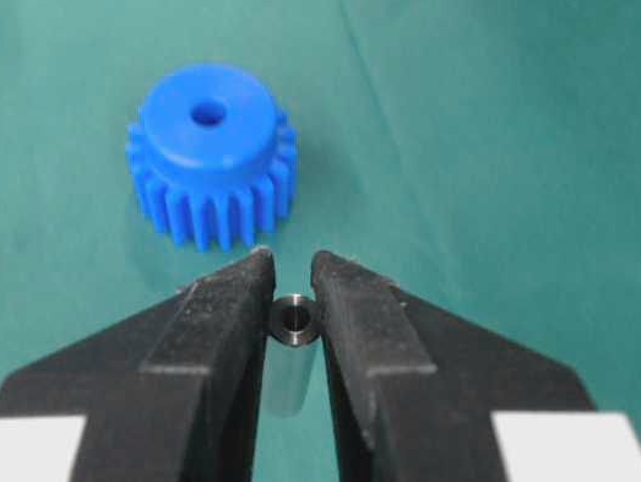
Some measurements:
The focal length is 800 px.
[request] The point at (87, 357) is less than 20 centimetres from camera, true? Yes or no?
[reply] Yes
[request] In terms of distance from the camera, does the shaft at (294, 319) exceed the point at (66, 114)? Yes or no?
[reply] No
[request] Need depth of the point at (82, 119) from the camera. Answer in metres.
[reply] 0.344 metres
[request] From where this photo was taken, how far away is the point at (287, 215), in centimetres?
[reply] 32.2 centimetres
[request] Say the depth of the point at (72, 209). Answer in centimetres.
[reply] 31.7 centimetres
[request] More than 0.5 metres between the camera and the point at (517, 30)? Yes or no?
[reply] No
